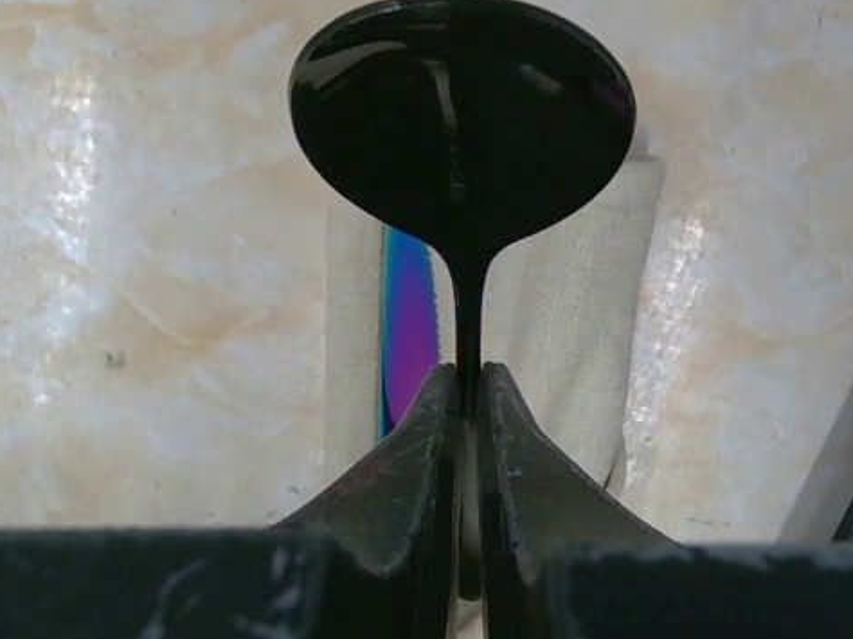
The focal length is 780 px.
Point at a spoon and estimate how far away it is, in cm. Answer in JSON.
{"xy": [463, 105], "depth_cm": 11.7}
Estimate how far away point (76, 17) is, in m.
0.205
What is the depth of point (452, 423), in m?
0.110
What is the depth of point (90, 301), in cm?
22.6
